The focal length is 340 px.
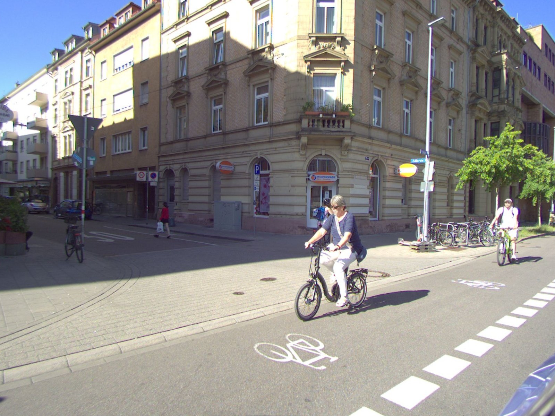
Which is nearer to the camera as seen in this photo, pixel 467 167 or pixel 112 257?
pixel 112 257

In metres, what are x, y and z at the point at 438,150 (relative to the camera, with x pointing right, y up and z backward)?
(10.08, 3.46, -22.02)

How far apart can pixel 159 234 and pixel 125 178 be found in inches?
518

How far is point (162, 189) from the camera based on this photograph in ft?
76.9

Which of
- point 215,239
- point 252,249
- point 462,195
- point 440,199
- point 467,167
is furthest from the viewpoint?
point 462,195

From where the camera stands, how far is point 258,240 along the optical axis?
14.1 m

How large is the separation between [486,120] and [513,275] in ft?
75.6

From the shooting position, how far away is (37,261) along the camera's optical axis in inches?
320

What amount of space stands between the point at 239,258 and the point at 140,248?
3.92m

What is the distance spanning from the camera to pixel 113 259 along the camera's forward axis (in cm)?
929

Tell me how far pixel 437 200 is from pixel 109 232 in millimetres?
19229

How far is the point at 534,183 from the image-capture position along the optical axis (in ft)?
86.6

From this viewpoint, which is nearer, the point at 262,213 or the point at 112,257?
the point at 112,257

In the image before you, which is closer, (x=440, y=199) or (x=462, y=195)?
(x=440, y=199)

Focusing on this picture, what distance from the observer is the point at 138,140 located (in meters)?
25.4

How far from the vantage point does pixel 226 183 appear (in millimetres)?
19285

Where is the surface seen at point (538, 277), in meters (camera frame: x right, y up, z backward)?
(5.73, -1.48, -7.81)

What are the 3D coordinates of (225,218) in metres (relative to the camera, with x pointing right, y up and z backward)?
(-2.83, -0.55, -18.43)

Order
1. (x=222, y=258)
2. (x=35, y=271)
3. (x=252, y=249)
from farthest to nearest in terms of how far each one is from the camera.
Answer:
1. (x=252, y=249)
2. (x=222, y=258)
3. (x=35, y=271)

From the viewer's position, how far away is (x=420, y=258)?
34.1ft

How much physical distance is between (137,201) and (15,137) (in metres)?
33.4

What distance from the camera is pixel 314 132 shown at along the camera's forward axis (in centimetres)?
1526

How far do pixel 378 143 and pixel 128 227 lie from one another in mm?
14365
